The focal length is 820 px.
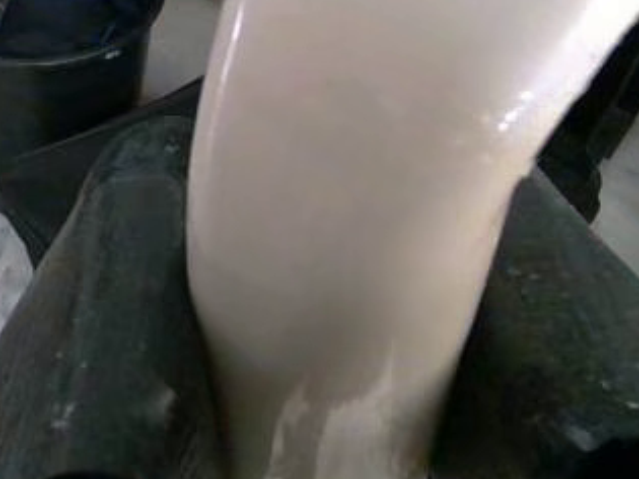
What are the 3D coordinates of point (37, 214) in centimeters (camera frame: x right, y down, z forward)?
(-23.5, -2.1, 66.3)

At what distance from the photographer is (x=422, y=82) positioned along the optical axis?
8.9 centimetres

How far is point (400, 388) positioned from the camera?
67 millimetres

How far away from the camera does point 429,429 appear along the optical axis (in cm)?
7.1

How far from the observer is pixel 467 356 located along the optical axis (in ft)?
0.225

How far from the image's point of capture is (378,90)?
90 millimetres

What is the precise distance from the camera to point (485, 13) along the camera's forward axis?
86 mm

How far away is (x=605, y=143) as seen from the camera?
3.469 ft

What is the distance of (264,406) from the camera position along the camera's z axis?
0.221 feet

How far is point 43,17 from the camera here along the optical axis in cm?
79.0

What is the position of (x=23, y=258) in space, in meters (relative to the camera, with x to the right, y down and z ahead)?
(-0.342, 0.023, 0.922)

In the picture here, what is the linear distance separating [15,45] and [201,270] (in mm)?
791

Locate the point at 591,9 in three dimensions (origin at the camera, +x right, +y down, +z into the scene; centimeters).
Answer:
(2.8, -2.4, 8.7)
